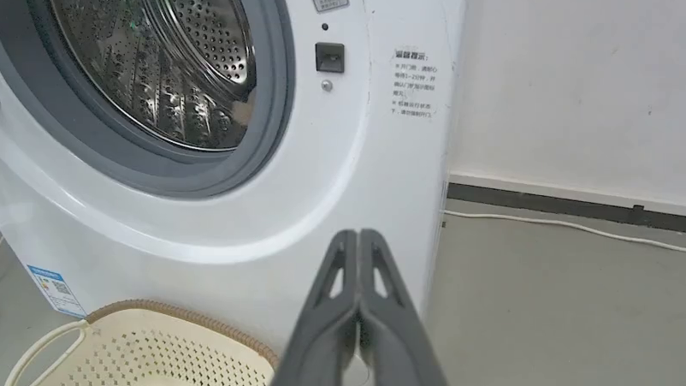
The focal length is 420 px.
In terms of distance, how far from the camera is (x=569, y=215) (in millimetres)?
887

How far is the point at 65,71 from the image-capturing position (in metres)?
0.496

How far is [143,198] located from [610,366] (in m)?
0.705

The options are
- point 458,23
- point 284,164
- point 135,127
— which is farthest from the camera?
point 135,127

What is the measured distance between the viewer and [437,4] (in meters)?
0.267

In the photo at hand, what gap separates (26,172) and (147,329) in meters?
0.250

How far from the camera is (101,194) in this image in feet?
1.663

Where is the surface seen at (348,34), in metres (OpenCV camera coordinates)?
(0.004, -0.116, 0.312)

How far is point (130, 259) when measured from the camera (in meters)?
0.532

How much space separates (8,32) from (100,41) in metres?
0.089

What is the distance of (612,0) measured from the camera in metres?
0.676

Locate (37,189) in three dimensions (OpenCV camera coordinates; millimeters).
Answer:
(-375, -4, 510)

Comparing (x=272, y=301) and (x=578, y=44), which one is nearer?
(x=272, y=301)

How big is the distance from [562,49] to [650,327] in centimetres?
49.6

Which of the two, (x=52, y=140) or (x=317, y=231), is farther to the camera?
(x=52, y=140)

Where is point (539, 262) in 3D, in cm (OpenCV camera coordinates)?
(37.9, 13.3, 79.7)

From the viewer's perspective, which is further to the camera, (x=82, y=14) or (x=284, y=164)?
(x=82, y=14)

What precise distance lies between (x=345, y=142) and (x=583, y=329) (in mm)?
568

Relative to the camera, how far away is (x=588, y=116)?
2.565 ft

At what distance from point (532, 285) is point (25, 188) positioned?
796 millimetres

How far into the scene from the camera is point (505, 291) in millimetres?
741

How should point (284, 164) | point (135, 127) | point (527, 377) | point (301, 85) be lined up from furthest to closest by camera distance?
point (527, 377), point (135, 127), point (284, 164), point (301, 85)

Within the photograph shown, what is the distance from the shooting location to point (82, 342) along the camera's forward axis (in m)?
0.525
